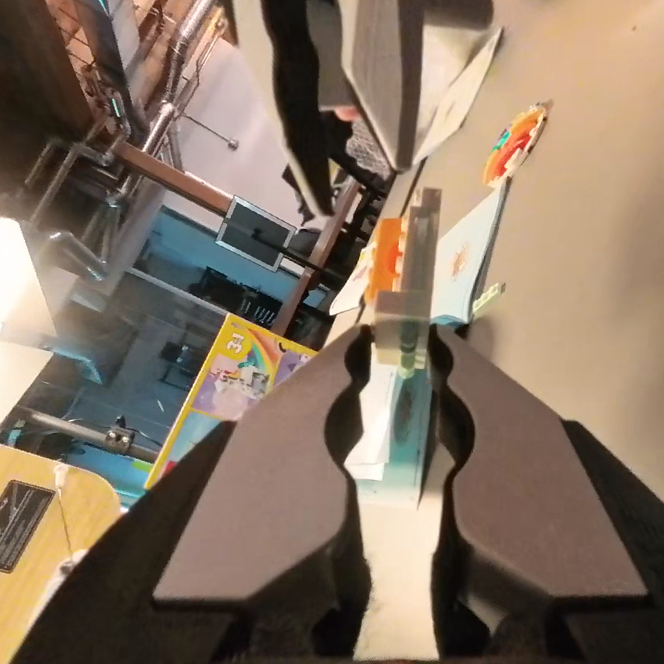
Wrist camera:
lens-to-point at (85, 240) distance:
554 centimetres
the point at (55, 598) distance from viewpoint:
7 centimetres
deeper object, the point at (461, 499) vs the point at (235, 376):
the point at (235, 376)
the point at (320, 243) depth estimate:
280 centimetres
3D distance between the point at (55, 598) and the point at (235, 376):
45 centimetres
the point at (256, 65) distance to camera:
17 centimetres
